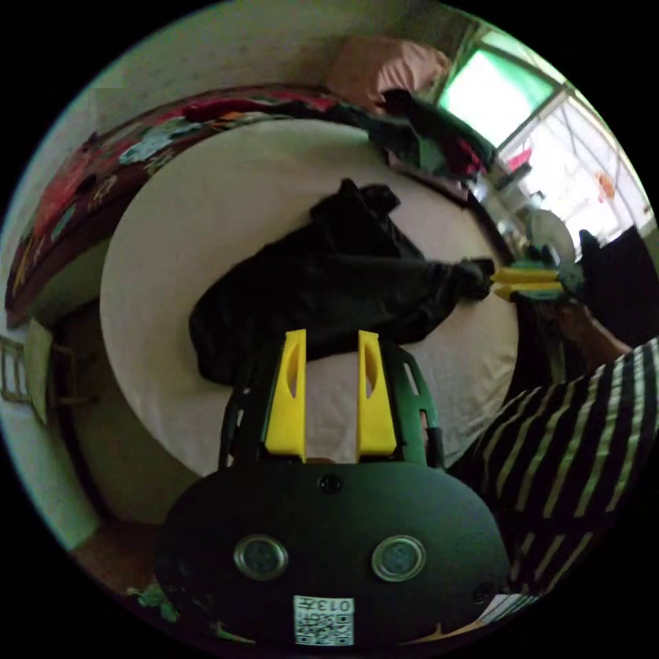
The depth gap between the spot at pixel (190, 363) and the farther spot at pixel (489, 301) is seven inches.
The distance separating the spot at pixel (390, 228) and the spot at pixel (463, 215) is roughly fourteen inches.
From the viewpoint of this photo, the spot at pixel (463, 215) is eighteen inches away.
The camera sees the spot at pixel (436, 359) at a depth of eleven inches.
In camera coordinates, the spot at pixel (390, 228) has a depth of thirteen inches.
